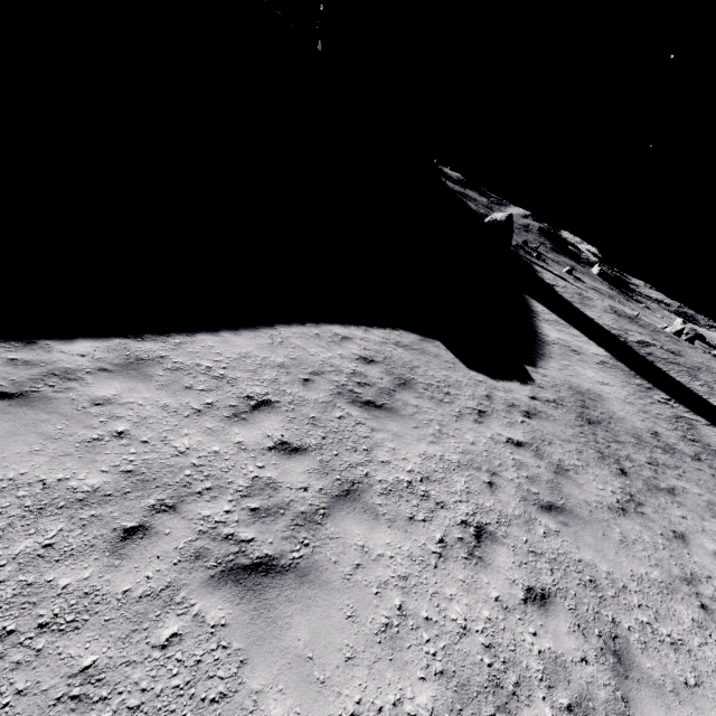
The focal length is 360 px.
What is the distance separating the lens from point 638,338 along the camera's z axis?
27797 millimetres

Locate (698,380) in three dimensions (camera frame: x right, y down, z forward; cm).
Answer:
(2247, 151, 2361)

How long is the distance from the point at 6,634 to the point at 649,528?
34.8 feet

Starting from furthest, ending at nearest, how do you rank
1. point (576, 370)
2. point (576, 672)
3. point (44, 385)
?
point (576, 370) > point (44, 385) > point (576, 672)

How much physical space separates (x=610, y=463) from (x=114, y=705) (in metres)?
11.6

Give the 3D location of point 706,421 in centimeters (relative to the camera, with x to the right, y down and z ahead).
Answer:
(1760, 319, 1808)

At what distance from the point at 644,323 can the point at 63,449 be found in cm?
4305

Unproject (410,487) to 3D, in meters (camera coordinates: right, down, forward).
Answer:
(0.86, 2.14, 5.92)

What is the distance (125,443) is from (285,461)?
210 cm

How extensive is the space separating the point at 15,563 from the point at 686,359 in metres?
36.8

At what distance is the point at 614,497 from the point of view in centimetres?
845

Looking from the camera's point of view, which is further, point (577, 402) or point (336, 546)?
point (577, 402)

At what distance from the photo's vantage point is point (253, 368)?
7.08 metres

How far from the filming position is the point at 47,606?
3.05 metres

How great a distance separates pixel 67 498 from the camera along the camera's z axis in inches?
151

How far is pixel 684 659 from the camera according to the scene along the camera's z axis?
16.8ft

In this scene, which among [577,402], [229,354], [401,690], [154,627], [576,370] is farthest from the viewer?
[576,370]

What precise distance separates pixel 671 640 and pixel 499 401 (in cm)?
604

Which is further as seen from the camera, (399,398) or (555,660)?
(399,398)

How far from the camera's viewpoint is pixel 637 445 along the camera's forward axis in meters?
12.3

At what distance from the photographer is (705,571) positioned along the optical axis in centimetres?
737

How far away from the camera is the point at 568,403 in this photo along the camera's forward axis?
43.1 feet

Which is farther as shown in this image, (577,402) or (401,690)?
(577,402)
